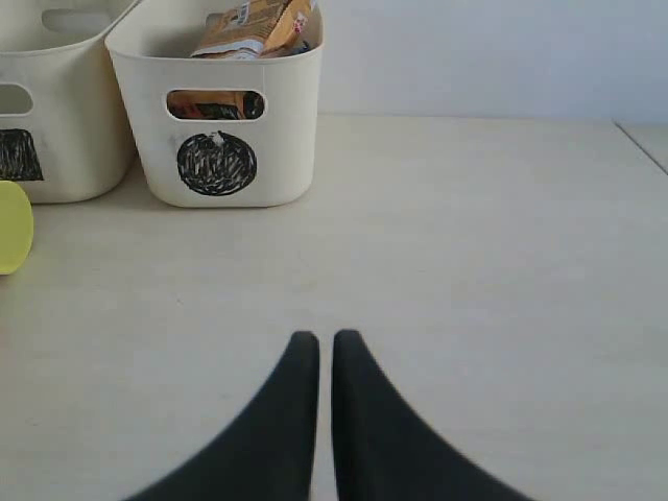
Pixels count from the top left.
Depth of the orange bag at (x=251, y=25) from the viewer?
497 mm.
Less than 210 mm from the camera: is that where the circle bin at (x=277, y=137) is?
No.
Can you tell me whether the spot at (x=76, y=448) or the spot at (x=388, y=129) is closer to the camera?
The spot at (x=76, y=448).
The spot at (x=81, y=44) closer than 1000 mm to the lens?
Yes.
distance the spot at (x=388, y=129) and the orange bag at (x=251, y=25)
219 mm.
